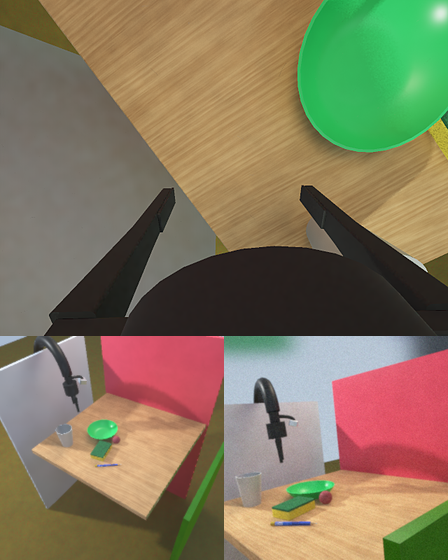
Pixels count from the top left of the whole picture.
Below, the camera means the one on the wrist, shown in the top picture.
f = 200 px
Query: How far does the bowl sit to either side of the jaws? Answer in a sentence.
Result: For the fingers to line up with the bowl, the hand should shift 164 mm to the right.
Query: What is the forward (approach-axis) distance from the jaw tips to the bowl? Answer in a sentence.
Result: Along the gripper's pointing direction, the bowl lies ahead of the fingertips by 123 mm.
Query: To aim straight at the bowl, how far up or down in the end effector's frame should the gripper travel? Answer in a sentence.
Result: The up/down offset of the bowl from the tool axis, in the gripper's own frame, is 93 mm up.
